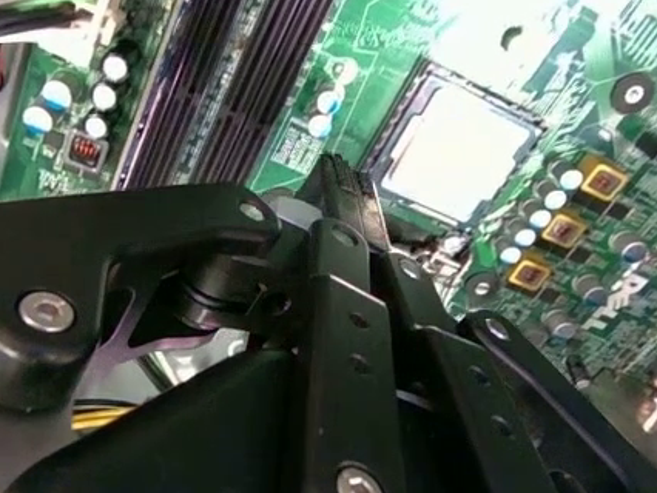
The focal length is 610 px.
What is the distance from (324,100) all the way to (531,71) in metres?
0.06

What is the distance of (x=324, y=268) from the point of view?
0.11m

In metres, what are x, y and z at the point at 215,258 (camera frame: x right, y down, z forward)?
(-0.020, 0.002, 0.106)

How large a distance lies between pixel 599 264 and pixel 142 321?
15.9 cm

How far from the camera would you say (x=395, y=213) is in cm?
19.2

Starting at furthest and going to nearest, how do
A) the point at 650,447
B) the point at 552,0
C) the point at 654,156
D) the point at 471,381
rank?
1. the point at 650,447
2. the point at 654,156
3. the point at 552,0
4. the point at 471,381

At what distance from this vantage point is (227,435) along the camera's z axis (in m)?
0.07

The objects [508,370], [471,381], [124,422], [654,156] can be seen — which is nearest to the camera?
[124,422]

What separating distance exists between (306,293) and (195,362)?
0.481 ft

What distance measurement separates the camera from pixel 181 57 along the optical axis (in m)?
0.16

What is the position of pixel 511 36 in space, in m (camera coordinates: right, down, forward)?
(0.049, -0.056, 0.165)

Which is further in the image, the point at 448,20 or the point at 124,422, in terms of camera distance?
the point at 448,20

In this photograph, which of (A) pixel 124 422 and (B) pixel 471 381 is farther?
(B) pixel 471 381

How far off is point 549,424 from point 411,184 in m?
0.09

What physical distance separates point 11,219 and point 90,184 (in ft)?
0.35

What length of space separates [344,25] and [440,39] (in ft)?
0.09

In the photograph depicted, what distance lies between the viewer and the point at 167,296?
0.362 feet

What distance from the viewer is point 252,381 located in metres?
0.08

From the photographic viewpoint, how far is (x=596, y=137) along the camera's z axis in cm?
18.3

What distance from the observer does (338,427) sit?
0.07 meters

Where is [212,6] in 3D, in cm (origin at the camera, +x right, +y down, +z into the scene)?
(-2.9, -6.0, 15.1)

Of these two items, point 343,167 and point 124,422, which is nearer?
point 124,422

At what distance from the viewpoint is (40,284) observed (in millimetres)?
72
